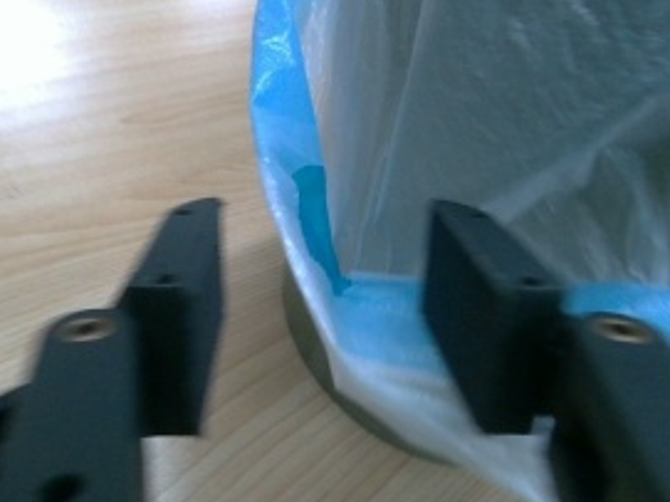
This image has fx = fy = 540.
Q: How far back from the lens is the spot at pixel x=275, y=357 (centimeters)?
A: Estimated at 24.0cm.
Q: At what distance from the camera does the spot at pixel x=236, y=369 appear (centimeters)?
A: The spot at pixel x=236, y=369 sits about 22.9cm away.
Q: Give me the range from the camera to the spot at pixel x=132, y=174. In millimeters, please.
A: I'd say 277mm.
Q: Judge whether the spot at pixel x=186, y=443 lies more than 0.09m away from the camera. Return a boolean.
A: True
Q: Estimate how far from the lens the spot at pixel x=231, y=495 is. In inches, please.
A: It's roughly 7.8in from the lens.
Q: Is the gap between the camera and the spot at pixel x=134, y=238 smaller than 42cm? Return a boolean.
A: True
